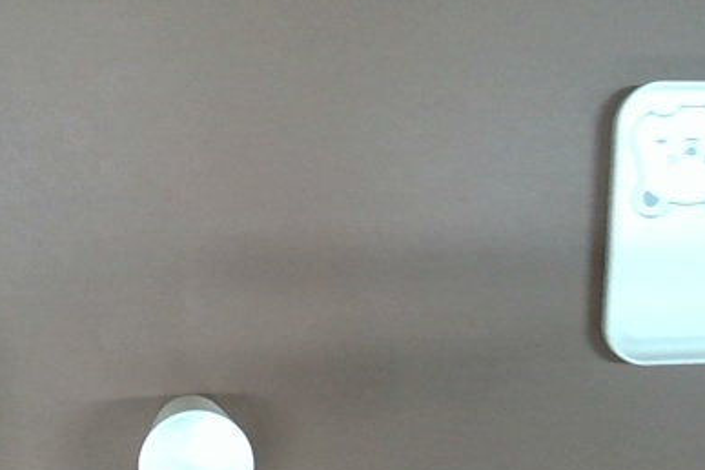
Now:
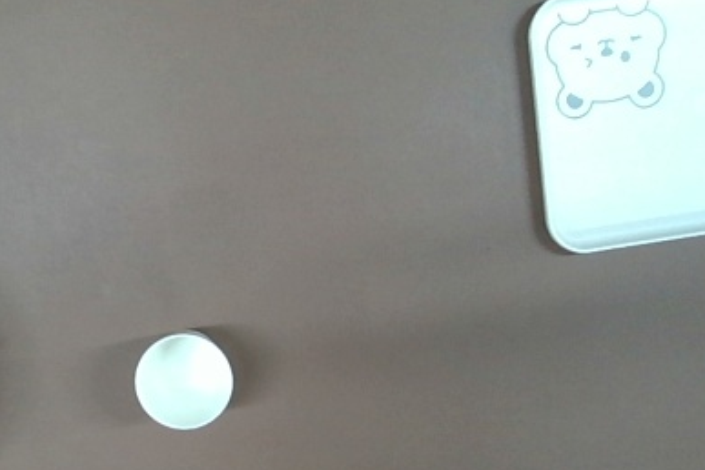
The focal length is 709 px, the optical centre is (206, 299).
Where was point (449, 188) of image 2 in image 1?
[506, 274]
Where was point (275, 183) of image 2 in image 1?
[319, 241]
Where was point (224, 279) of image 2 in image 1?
[246, 342]
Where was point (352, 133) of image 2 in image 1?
[412, 198]
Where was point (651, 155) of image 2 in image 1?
out of view
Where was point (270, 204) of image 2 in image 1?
[310, 265]
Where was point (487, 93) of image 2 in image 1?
[562, 176]
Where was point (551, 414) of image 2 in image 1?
out of view
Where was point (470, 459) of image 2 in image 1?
out of view
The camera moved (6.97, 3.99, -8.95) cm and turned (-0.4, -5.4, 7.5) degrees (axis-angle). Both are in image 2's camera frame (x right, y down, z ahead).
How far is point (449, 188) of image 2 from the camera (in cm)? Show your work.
Match in image 1: (506, 274)
Lens distortion: small
With the camera's turn undone = (506, 274) rotated by (0.4, 5.4, -7.5) degrees = (582, 223)
Parallax in x = 582 - 449 = 133 px
Pixels from centre = 582 - 206 = 376 px
Depth = (focal length * move right - pixels from centre * move ahead) / parallax = (709 * 6.97 - 376 * (-8.95)) / 133 = (4941.73 - (-3365.2)) / 133 = 8306.93 / 133 = 62.5 cm
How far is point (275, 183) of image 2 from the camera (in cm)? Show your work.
Match in image 1: (319, 241)
Lens distortion: small
With the camera's turn undone = (319, 241) rotated by (0.4, 5.4, -7.5) degrees = (380, 216)
Parallax in x = 380 - 275 = 105 px
Pixels from centre = 380 - 206 = 174 px
Depth = (focal length * move right - pixels from centre * move ahead) / parallax = (709 * 6.97 - 174 * (-8.95)) / 105 = (4941.73 - (-1557.3)) / 105 = 6499.03 / 105 = 61.9 cm
